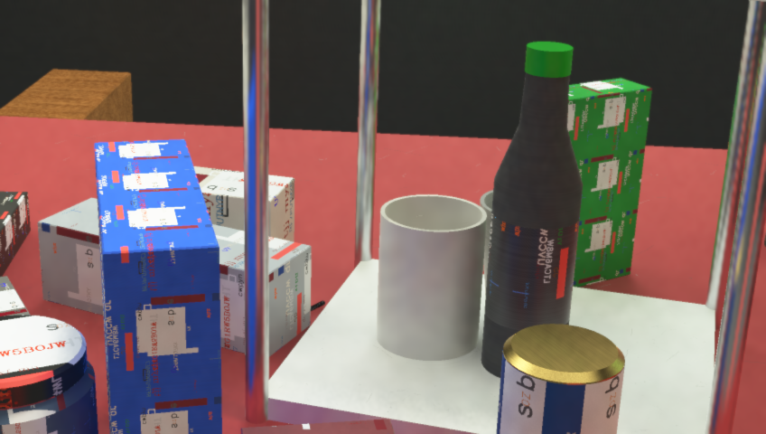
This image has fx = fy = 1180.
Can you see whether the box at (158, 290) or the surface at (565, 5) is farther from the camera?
The surface at (565, 5)
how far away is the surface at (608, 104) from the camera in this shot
968 millimetres
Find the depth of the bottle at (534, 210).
774 millimetres
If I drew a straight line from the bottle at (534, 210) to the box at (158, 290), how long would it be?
303 millimetres
